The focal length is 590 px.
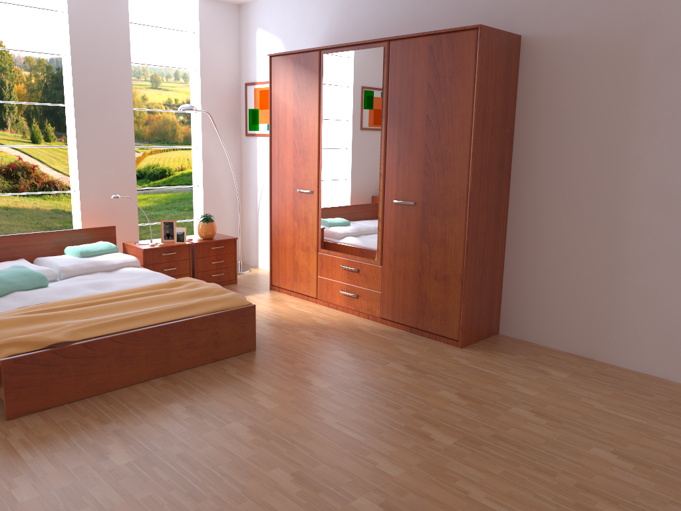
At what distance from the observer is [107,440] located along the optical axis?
2.58 m

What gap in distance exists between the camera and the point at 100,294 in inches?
143

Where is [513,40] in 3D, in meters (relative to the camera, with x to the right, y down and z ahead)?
(1.08, -1.35, 3.70)

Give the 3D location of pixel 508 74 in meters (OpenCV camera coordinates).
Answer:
(1.06, -1.14, 3.73)

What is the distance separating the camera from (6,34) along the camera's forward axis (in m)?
6.24

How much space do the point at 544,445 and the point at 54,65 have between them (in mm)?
6412

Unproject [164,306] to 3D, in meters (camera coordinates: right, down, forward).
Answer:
(-1.03, 0.30, 3.46)

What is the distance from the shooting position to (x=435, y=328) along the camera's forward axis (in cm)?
396

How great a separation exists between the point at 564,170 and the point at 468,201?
0.63 metres

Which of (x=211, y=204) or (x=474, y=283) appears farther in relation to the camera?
(x=211, y=204)

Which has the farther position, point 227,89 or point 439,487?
point 227,89

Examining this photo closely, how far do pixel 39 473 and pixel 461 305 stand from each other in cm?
251

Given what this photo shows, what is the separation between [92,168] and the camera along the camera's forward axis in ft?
16.5

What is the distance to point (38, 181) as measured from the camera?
6.66 meters

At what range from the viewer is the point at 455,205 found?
12.2 feet

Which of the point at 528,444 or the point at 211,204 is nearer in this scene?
the point at 528,444

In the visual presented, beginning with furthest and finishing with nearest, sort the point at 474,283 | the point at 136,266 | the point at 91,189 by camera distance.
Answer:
1. the point at 91,189
2. the point at 136,266
3. the point at 474,283

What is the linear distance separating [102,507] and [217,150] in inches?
167

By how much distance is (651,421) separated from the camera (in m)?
2.87

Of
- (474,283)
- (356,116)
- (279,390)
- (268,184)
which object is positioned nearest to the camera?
(279,390)

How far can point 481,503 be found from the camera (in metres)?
2.19

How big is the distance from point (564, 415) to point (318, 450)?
1263mm

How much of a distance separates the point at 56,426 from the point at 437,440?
1732mm
